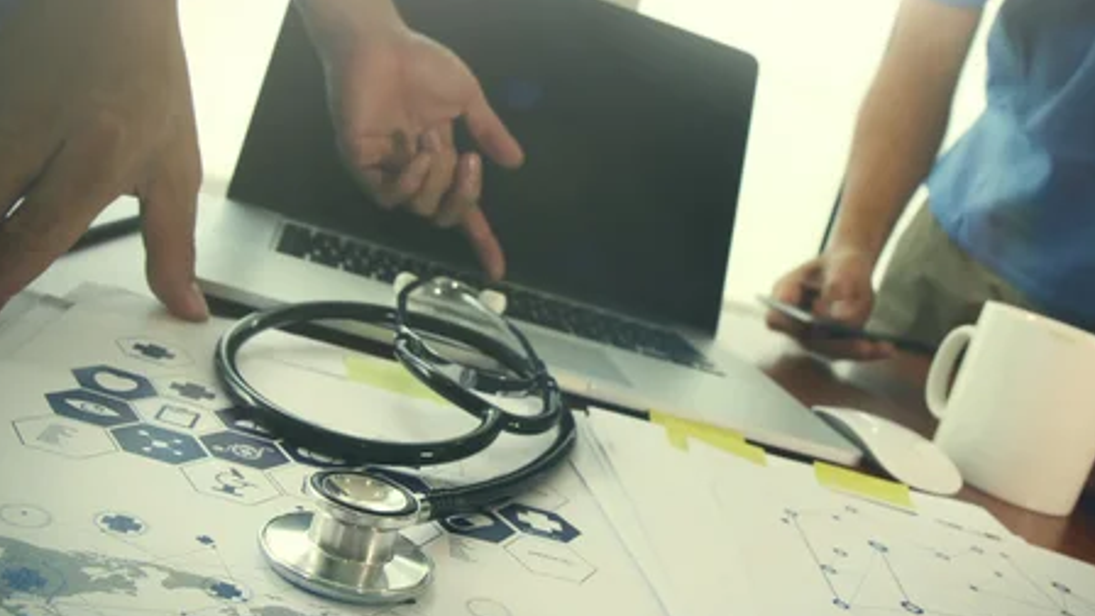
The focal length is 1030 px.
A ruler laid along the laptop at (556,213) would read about 0.467 metres.
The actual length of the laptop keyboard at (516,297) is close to 0.251 metres.
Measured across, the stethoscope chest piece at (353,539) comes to 0.043 metres.
